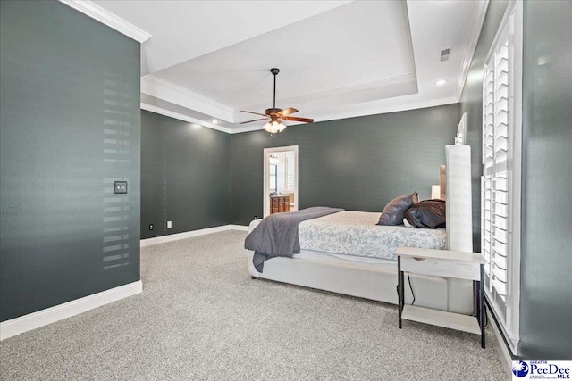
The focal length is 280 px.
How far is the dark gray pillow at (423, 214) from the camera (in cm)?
265.2
